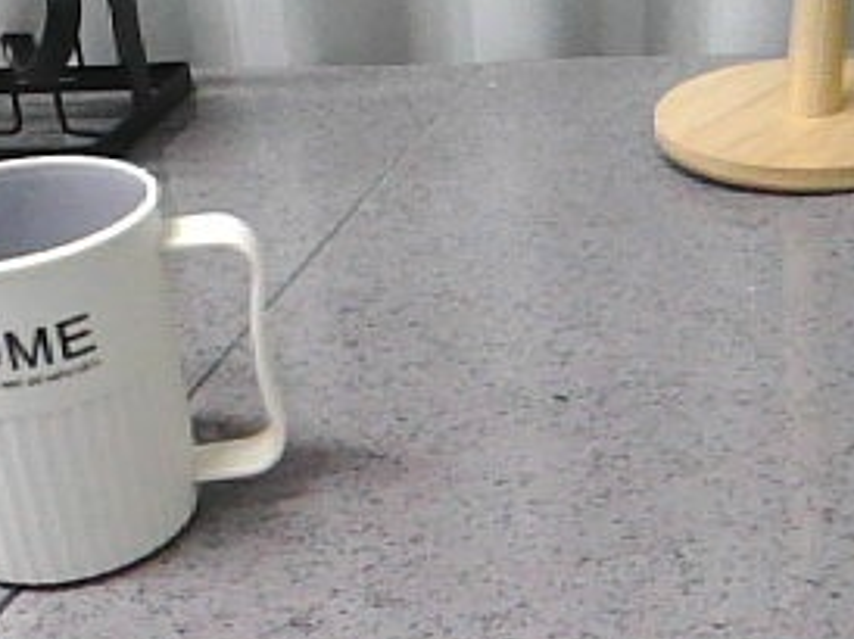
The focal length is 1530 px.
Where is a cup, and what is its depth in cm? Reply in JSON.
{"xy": [14, 288], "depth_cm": 37.3}
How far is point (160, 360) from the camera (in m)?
0.410
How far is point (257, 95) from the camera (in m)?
0.793
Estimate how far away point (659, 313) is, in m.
0.523
